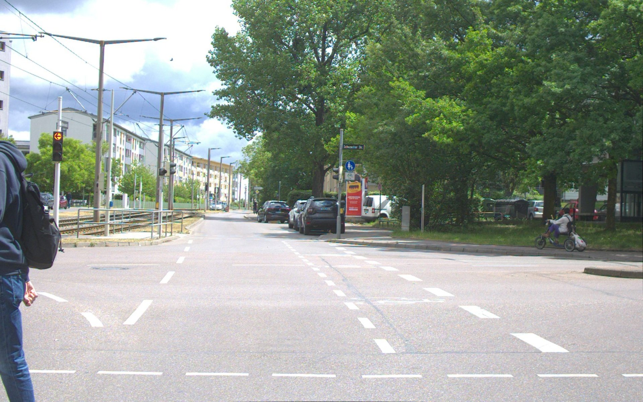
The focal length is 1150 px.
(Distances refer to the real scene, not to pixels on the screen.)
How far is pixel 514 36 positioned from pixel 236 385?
35962 millimetres

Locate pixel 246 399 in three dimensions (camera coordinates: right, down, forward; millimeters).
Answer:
(-524, 1438, 8219)

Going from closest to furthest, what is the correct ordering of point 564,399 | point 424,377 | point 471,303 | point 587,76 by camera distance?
point 564,399
point 424,377
point 471,303
point 587,76

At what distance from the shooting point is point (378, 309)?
48.6ft

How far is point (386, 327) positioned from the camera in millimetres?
12724

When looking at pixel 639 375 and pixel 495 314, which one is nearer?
pixel 639 375

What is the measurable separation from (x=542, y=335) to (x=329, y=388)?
3.92 m

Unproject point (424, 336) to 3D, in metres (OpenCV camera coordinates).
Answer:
(1.10, 1.45, 12.03)

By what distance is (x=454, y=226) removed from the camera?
47.3 meters

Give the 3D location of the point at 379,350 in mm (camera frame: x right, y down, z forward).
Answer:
(570, 1448, 10908)

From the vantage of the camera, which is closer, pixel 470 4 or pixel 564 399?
pixel 564 399

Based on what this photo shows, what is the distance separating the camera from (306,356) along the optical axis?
10.2 metres

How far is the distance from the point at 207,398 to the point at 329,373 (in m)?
1.43

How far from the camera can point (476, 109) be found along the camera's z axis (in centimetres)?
4226

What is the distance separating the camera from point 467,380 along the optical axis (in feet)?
30.4

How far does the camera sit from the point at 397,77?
5039cm

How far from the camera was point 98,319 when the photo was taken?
1293cm

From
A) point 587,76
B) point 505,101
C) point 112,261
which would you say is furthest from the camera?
point 505,101

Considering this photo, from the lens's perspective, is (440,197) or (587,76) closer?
(587,76)

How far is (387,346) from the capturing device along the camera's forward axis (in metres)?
11.1

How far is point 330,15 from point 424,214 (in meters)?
34.3

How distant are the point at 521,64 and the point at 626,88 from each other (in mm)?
7051

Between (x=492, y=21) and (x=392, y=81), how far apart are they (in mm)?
7318
